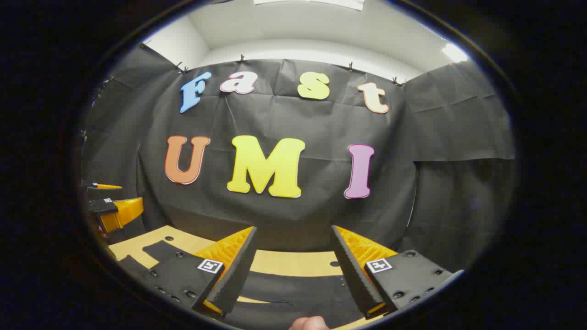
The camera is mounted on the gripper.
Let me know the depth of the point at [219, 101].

67.1 centimetres

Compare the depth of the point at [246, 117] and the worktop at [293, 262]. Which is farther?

the point at [246, 117]

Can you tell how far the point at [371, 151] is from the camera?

65.9 centimetres

